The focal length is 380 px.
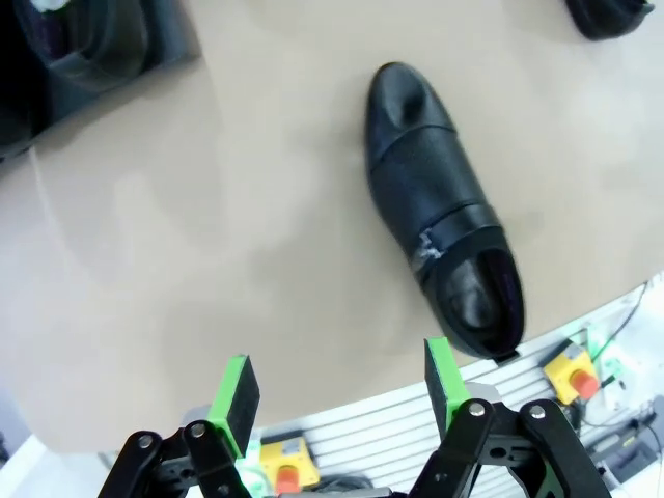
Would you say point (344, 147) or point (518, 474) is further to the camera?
point (344, 147)

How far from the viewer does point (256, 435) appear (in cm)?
54.8

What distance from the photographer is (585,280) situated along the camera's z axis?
1.258 feet

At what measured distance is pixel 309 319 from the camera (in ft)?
1.218

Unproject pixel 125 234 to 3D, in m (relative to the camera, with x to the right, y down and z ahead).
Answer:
(-0.211, -0.020, 0.341)

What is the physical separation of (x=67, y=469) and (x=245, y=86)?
1.766m

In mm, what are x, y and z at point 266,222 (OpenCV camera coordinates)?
(-64, -30, 348)

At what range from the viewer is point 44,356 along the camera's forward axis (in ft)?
1.198

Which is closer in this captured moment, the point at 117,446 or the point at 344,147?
the point at 344,147

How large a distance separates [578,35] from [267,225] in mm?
416

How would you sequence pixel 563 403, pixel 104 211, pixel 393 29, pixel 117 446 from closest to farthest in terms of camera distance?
pixel 393 29
pixel 104 211
pixel 117 446
pixel 563 403

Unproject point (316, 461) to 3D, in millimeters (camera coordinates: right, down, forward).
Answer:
(-29, 349, 573)

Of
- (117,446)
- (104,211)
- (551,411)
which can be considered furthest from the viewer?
(117,446)

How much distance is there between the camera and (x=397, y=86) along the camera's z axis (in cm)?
29.6

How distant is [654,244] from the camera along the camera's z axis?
1.251 ft

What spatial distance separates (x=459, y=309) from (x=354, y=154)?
0.167 m

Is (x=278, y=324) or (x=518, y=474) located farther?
(x=278, y=324)

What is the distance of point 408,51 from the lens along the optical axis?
0.319 meters

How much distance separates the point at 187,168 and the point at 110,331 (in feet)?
0.664

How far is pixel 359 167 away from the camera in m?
0.342

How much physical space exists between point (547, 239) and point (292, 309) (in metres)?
0.284

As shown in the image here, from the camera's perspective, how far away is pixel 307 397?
0.391m

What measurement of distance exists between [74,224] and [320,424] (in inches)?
17.87
